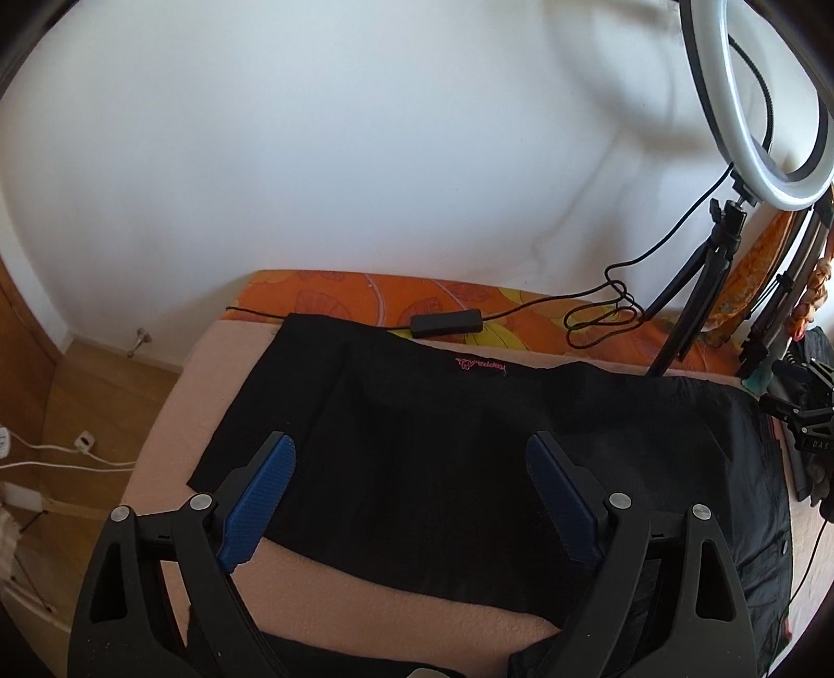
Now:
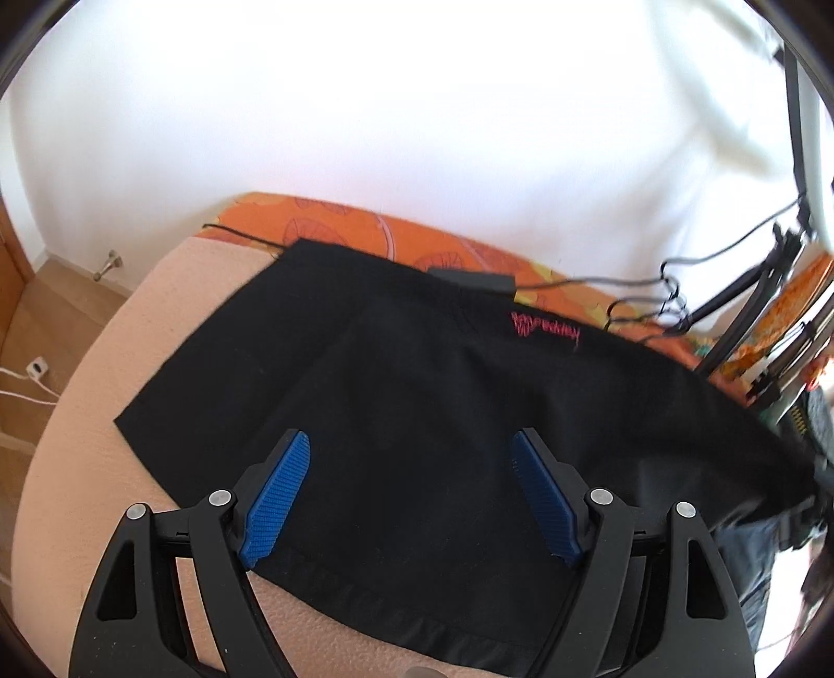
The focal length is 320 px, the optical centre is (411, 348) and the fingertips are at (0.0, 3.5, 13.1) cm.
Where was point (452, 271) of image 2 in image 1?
[431, 316]
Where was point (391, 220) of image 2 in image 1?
[379, 277]
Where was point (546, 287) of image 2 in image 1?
[512, 311]
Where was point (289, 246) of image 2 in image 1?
[286, 318]
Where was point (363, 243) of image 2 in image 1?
[358, 304]
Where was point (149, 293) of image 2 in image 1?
[198, 372]
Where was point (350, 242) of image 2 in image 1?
[347, 305]
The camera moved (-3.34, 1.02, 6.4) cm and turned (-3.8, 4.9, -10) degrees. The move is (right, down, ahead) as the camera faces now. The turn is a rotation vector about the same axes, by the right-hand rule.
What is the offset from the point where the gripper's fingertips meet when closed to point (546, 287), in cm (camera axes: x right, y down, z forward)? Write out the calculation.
Same point in image 1: (512, 311)
Lens distortion: small
With the camera's turn undone = (512, 311) rotated by (3.8, -4.9, 10) degrees = (490, 306)
Parallax in x = 490 − 546 = -56 px
Pixels from centre = 490 − 411 = 79 px
Depth = (focal length × move right − pixels from centre × move ahead) ÷ parallax = (320 × (-3.34) − 79 × 6.4) ÷ (-56) = (-1068.8 − 505.6) ÷ (-56) = -1574.4 ÷ (-56) = 28.1 cm
Right of the camera ≈ 12.8 cm
Down from the camera ≈ -5.8 cm
From the fingertips = (right, down, depth) − fingertips = (12.8, -5.8, 28.1) − (0.0, 3.5, 13.1) = (12.8, -9.3, 15.0) cm
Between the fingers? no
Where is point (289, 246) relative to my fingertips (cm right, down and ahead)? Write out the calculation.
Same point in image 1: (286, 318)
Lens distortion: too large to triangulate
Estimated depth ≈ 23.6 cm
Right of the camera ≈ -9.9 cm
Down from the camera ≈ -8.2 cm
From the fingertips = (right, down, depth) − fingertips = (-9.9, -8.2, 23.6) − (0.0, 3.5, 13.1) = (-9.9, -11.7, 10.5) cm
Between the fingers? no
